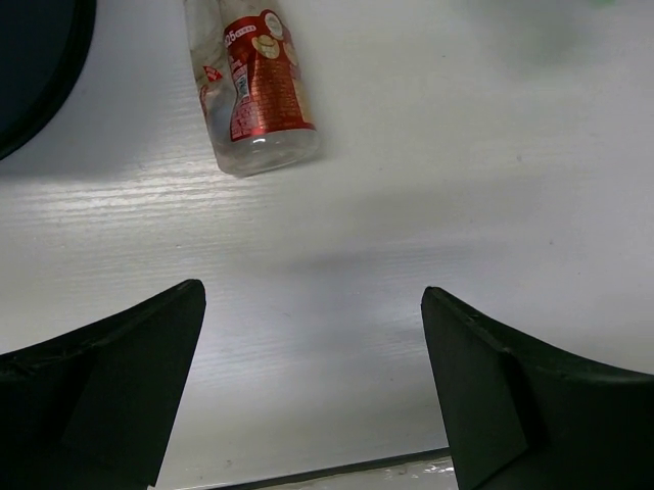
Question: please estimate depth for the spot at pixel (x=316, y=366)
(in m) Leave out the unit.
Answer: 0.265

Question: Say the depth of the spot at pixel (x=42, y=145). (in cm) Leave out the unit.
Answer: 23.3

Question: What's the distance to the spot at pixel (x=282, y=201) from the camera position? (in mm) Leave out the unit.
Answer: 252

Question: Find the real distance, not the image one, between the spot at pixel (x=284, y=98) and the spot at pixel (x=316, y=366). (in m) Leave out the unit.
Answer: 0.167

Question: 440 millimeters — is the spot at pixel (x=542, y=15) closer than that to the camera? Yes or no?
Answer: Yes

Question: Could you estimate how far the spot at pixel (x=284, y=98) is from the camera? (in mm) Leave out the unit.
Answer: 195

